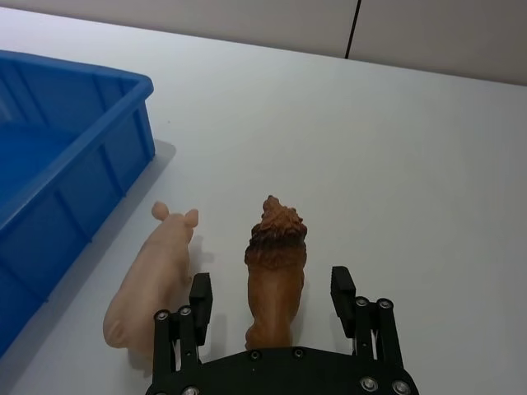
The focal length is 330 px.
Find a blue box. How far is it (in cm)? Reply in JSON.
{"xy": [77, 143], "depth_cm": 20.3}
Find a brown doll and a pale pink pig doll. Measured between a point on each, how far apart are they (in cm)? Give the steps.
Brown doll: at (275, 253), depth ~ 15.7 cm
Pale pink pig doll: at (156, 279), depth ~ 16.6 cm
Gap across the image ~ 6.3 cm
Depth gap = 16.6 - 15.7 = 0.9 cm
Straight-line distance = sqrt(gap across the image**2 + depth gap**2) = sqrt(6.3**2 + 0.9**2) = 6.4 cm
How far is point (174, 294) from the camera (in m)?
0.176
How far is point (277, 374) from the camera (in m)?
0.104
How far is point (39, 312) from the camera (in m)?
0.199
